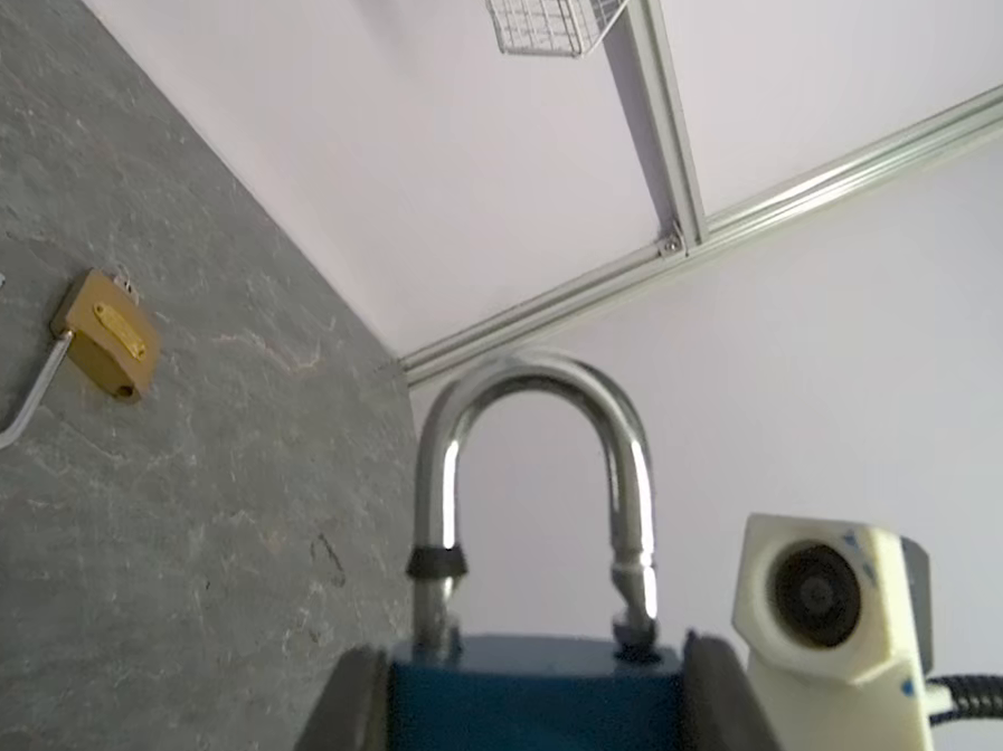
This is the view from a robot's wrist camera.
To grasp the brass padlock near x=114, y=348, what opening width is needed?
57 millimetres
For the log: distance between the blue padlock near x=539, y=730 and the brass padlock near x=114, y=348?
369 millimetres
Which object has the greater depth, the blue padlock near x=539, y=730 or the brass padlock near x=114, y=348?
the brass padlock
